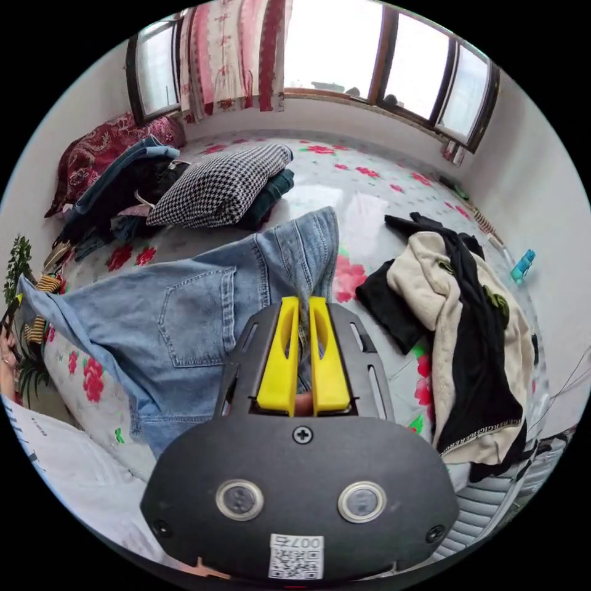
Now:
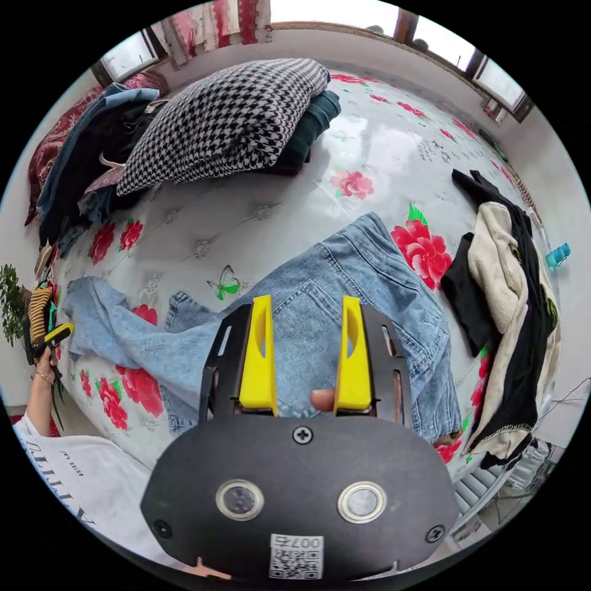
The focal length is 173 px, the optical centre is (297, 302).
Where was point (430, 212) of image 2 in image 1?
[354, 248]
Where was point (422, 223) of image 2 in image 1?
[344, 256]
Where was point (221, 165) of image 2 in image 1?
[212, 220]
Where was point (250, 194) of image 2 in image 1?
[228, 241]
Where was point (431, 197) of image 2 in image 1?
[357, 239]
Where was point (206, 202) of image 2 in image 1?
[201, 243]
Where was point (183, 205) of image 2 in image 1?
[185, 242]
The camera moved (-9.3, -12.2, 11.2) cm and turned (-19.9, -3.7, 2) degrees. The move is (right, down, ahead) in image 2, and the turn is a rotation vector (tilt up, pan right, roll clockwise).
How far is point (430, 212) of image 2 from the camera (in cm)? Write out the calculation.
Match in image 1: (354, 248)
Lens distortion: too large to triangulate
Depth ≈ 26.8 cm
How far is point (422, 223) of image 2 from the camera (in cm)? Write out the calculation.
Match in image 1: (344, 256)
Lens distortion: too large to triangulate
Depth ≈ 26.3 cm
